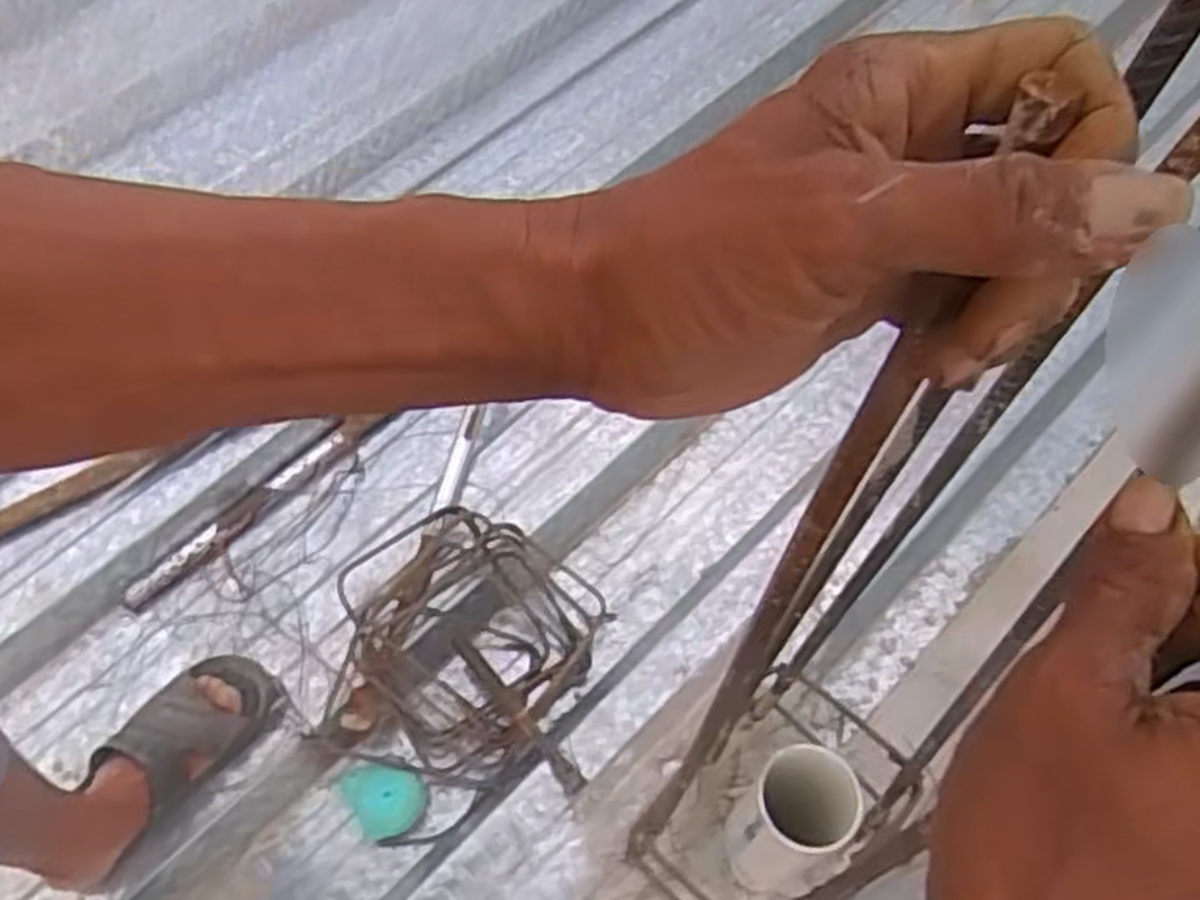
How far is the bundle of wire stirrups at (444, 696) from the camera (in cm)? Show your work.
Edges: (441, 508), (439, 837)
Actual size ≈ 37.8 cm
Size in the image = √((441 − 439)² + (837 − 508)²) = 329 px
Focal length ≈ 1020 px
Distance = focal length × actual size ÷ size in the image = 1020 × 37.8 ÷ 329 = 117.2 cm
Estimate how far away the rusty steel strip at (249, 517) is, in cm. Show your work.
Edges: (124, 606), (376, 415)
Actual size ≈ 39.9 cm
Size in the image = √((376 − 124)² + (606 − 415)²) = 316 px
Distance = focal length × actual size ÷ size in the image = 1020 × 39.9 ÷ 316 = 128.8 cm
